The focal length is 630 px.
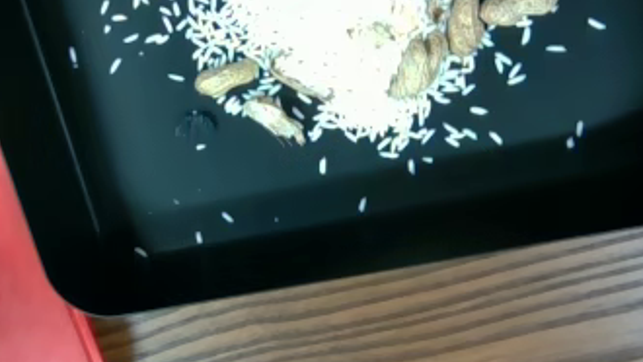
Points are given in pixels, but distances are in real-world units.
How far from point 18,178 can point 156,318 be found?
9.4 cm

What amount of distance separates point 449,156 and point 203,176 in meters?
0.100

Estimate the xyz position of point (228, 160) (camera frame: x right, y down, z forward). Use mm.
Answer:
(-39, -9, 265)

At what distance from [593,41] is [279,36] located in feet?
0.375

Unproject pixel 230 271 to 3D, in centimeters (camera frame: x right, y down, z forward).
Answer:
(-3.8, 3.8, 26.0)

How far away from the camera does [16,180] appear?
0.235 metres

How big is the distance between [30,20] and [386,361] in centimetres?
21.4

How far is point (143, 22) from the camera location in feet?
0.820

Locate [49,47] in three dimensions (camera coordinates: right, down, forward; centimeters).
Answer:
(-11.4, -5.7, 25.3)

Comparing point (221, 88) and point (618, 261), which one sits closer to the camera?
point (221, 88)

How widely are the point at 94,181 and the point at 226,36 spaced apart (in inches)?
3.44

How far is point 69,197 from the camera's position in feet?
0.854

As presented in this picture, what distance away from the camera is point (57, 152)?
257mm

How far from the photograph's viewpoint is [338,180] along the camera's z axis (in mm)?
268

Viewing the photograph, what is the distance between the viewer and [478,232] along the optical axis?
0.251 meters

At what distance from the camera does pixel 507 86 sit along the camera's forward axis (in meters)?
0.257

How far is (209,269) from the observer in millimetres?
266

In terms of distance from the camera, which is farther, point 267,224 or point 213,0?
point 267,224

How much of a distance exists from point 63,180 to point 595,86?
21.4cm

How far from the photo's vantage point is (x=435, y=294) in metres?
0.282

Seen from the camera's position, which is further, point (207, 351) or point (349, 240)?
point (207, 351)
